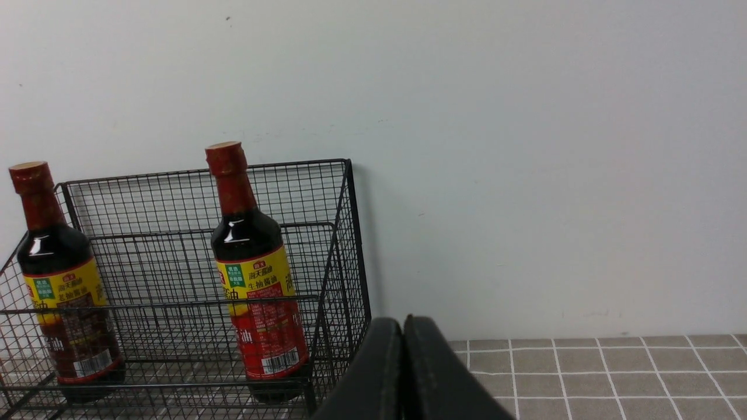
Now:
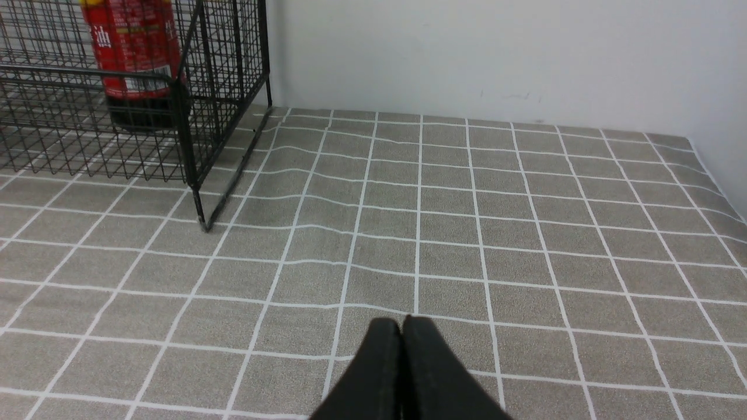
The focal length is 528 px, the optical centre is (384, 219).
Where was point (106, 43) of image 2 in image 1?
[248, 340]
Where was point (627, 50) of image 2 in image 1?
[693, 265]
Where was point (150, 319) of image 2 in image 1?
out of view
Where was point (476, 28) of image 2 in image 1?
[545, 263]
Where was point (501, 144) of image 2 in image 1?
[590, 366]
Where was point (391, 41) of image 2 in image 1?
[472, 282]
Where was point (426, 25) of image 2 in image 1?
[500, 267]
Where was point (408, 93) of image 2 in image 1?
[493, 321]
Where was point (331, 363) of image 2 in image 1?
out of view
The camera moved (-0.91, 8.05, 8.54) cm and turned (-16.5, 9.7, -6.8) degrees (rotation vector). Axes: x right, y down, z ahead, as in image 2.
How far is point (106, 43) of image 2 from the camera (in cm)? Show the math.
Same point in image 1: (248, 340)
Lens distortion: small
Without the rotation = (248, 340) rotated by (16.5, -9.7, 6.8) degrees = (146, 165)
Parallax in y = 165 − 43 = 122 px
Pixels from centre = 165 − 219 = -54 px
Depth = (focal length × move down − pixels from centre × move ahead) ÷ parallax = (528 × 8.05 − (-54) × 8.54) ÷ 122 = (4250.4 − (-461.16)) ÷ 122 = 4711.56 ÷ 122 = 38.6 cm
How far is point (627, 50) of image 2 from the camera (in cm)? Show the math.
Same point in image 1: (693, 265)
Lens distortion: small
Without the rotation = (693, 265) rotated by (16.5, -9.7, 6.8) degrees = (586, 143)
Parallax in y = 143 − 50 = 93 px
Pixels from centre = 143 − 219 = -76 px
Depth = (focal length × move down − pixels from centre × move ahead) ÷ parallax = (528 × 8.05 − (-76) × 8.54) ÷ 93 = (4250.4 − (-649.04)) ÷ 93 = 4899.44 ÷ 93 = 52.7 cm
